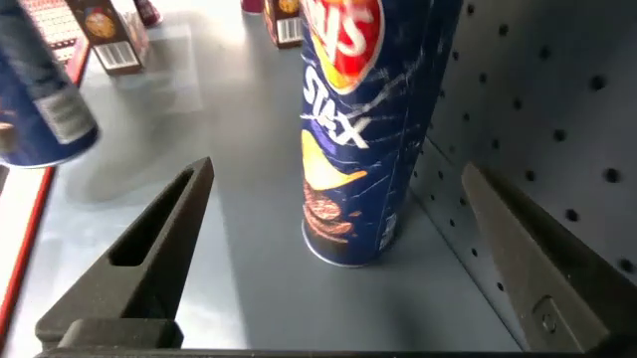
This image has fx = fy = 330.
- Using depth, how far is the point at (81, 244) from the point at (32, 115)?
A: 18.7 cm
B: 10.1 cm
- B
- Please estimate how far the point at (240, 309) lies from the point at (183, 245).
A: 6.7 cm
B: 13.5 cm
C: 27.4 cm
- B
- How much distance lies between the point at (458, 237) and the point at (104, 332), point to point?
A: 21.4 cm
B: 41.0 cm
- A
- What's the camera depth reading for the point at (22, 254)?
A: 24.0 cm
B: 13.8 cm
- A
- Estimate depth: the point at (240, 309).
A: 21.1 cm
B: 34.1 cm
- A
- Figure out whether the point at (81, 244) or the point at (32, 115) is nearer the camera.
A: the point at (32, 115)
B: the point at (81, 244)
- A
